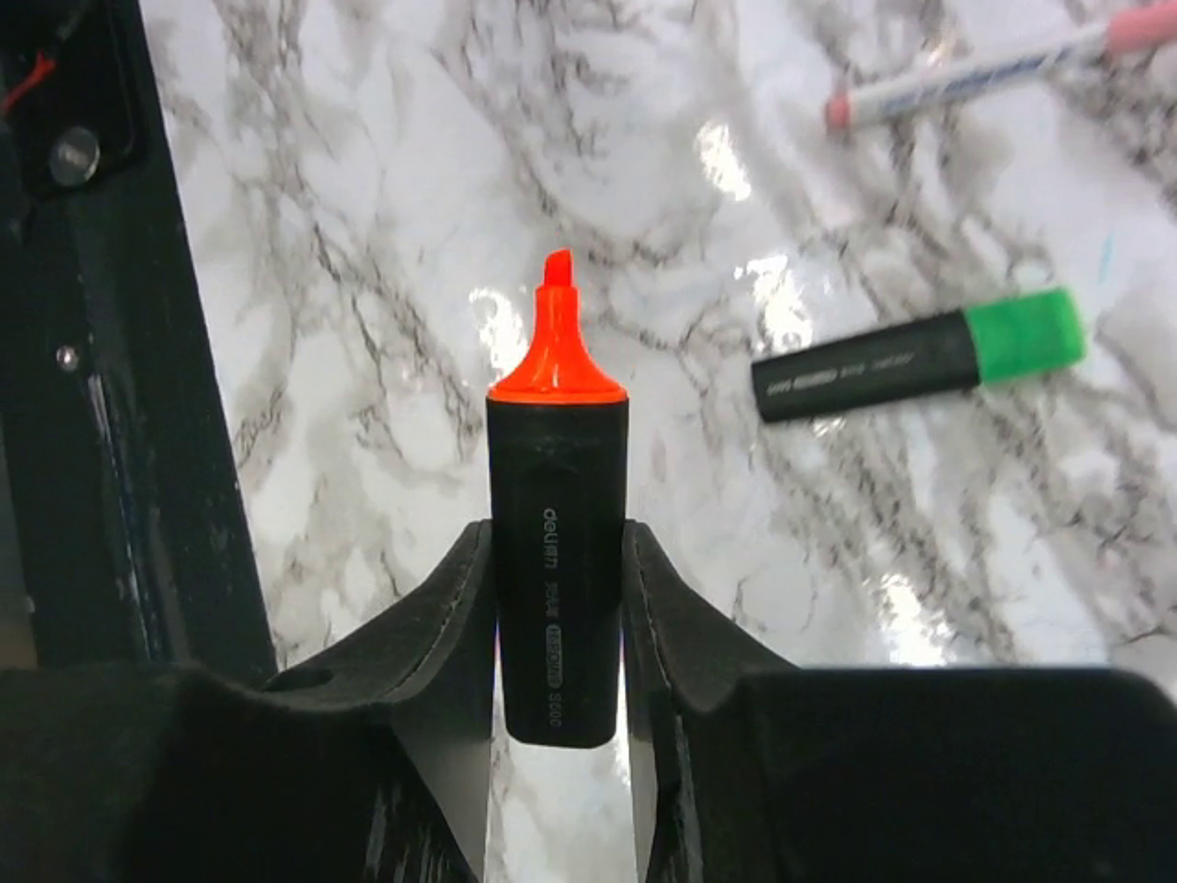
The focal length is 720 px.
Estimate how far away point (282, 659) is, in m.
0.306
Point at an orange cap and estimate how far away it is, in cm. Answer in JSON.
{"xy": [558, 372], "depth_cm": 12.9}
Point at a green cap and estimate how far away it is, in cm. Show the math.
Location: (1023, 335)
Edges: (976, 347), (1080, 322)
Size in the image = sqrt((1080 - 976)**2 + (347 - 322)**2) = 107 px
True size ~ 3.2 cm
Depth = focal length * true size / size in the image = 720 * 3.2 / 107 = 21.5 cm
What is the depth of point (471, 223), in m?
0.305
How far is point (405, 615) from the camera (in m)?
0.096
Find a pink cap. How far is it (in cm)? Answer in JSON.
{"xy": [839, 105], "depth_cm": 26.4}
